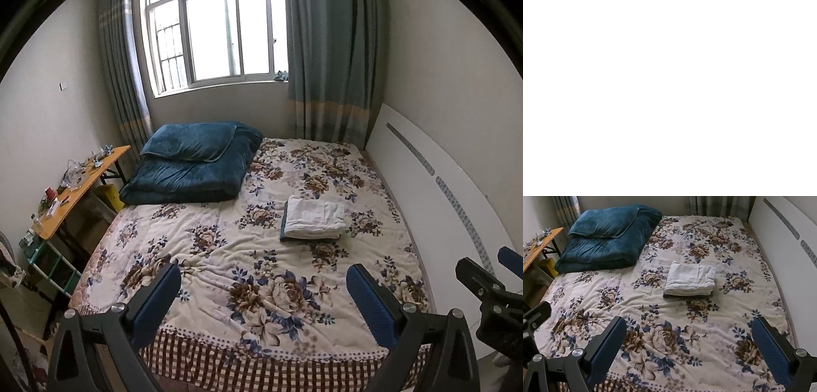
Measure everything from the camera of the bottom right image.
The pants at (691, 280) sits 90 cm from the camera.
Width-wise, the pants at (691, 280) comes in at 27 cm.
